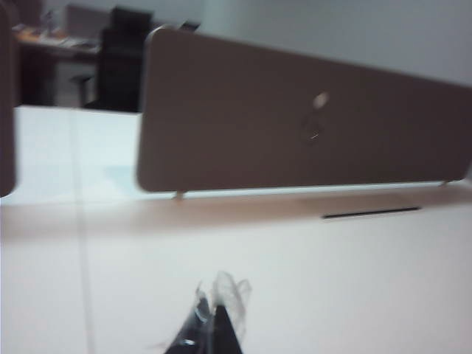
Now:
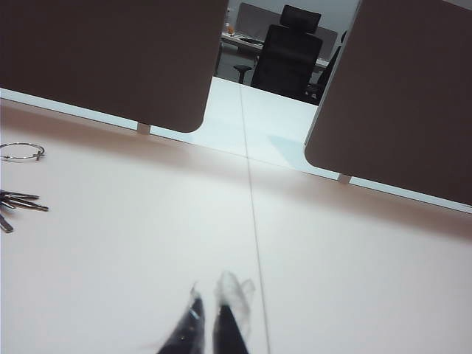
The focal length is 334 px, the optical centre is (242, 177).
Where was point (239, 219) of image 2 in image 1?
[69, 279]
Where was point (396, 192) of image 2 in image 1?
[228, 193]
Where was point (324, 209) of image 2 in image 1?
[159, 235]
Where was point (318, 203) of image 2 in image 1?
[154, 231]
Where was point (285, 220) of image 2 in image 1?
[118, 262]
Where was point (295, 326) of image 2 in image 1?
out of view
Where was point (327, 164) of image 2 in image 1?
[159, 188]
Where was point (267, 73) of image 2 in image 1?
[111, 79]
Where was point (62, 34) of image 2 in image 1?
out of view
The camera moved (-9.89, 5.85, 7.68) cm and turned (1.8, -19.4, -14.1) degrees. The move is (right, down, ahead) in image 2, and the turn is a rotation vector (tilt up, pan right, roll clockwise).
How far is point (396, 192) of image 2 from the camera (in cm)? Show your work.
Same point in image 1: (228, 193)
Lens distortion: small
Without the rotation = (228, 193) rotated by (-1.8, 19.4, 14.1) degrees = (338, 215)
Parallax in x = 338 - 396 = -58 px
Pixels from centre = 338 - 242 = 96 px
Depth = (focal length × move right - pixels from centre × move ahead) / parallax = (334 × (-9.89) - 96 × 7.68) / (-58) = (-3303.26 - 737.28) / (-58) = -4040.54 / (-58) = 69.7 cm
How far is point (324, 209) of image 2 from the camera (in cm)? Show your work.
Same point in image 1: (159, 235)
Lens distortion: small
Without the rotation = (159, 235) rotated by (-1.8, 19.4, 14.1) degrees = (260, 236)
Parallax in x = 260 - 324 = -64 px
Pixels from centre = 260 - 242 = 18 px
Depth = (focal length × move right - pixels from centre × move ahead) / parallax = (334 × (-9.89) - 18 × 7.68) / (-64) = (-3303.26 - 138.24) / (-64) = -3441.5 / (-64) = 53.8 cm
